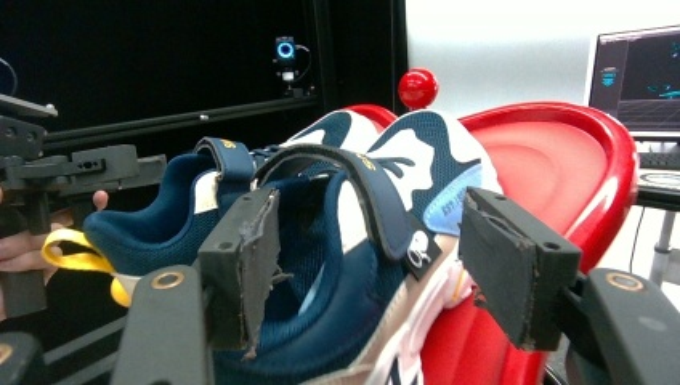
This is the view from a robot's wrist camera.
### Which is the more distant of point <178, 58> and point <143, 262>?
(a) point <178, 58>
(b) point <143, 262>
a

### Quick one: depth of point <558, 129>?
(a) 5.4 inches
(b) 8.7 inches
b

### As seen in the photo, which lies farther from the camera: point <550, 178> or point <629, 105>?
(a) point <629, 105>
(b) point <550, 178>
a

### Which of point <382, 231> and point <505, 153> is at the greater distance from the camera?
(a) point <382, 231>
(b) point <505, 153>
b

